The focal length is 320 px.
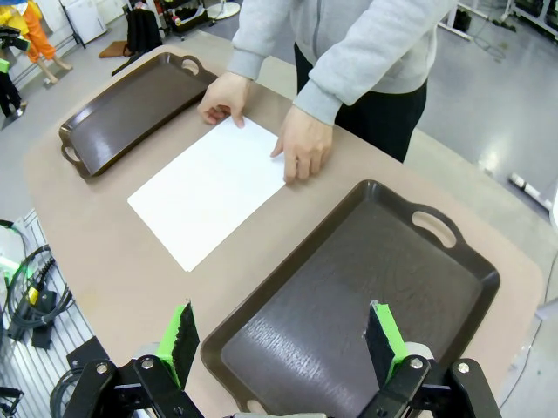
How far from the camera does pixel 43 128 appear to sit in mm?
2164

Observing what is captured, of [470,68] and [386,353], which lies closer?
[386,353]

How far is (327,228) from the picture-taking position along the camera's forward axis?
0.481 m

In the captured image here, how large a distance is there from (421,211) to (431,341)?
204mm

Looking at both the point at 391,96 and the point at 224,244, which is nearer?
the point at 224,244

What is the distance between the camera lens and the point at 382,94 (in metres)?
0.667

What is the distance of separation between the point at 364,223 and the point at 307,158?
14.0 cm

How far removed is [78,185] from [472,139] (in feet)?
6.764

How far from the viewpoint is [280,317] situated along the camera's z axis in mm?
432

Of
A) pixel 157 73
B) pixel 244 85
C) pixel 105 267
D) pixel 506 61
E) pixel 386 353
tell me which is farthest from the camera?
pixel 506 61

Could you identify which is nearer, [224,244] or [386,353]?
[386,353]

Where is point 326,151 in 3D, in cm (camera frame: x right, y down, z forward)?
(7.8, -11.5, 52.9)

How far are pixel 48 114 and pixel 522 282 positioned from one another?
337.1cm

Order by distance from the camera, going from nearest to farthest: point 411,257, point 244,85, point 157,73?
point 411,257, point 244,85, point 157,73

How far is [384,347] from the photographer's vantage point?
0.102 meters

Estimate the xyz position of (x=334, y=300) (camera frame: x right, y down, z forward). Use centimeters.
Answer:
(7.6, 11.6, 43.8)

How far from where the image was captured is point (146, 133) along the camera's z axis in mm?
635

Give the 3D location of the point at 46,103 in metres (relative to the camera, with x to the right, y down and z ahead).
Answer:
(-2.359, -1.167, 2.382)

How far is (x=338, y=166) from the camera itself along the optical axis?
22.01 inches

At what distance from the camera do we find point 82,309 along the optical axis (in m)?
0.462

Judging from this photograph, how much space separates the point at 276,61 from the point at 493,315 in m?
2.272

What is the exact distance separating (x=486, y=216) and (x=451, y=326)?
1.388 meters

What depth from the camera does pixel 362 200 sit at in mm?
512
